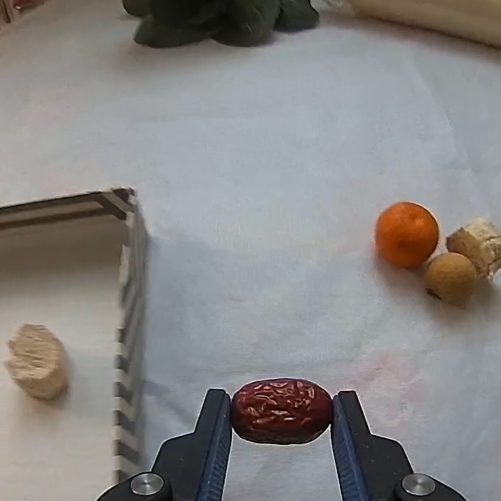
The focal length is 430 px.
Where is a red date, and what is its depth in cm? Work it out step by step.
Pixel: (282, 413)
Edge pixels: (281, 378), (281, 443)
Apparent size = 443 - 378 = 65 px
True size ≈ 1.8 cm
Distance from the camera = focal length × true size / apparent size = 430 × 1.8 / 65 = 11.9 cm
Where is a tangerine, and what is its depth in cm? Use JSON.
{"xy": [407, 232], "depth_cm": 19.4}
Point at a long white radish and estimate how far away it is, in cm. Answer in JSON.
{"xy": [457, 4], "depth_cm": 30.9}
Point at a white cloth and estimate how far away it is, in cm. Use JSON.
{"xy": [263, 160], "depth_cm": 24.3}
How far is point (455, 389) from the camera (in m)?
0.181
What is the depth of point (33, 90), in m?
0.285
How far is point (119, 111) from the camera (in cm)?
26.5
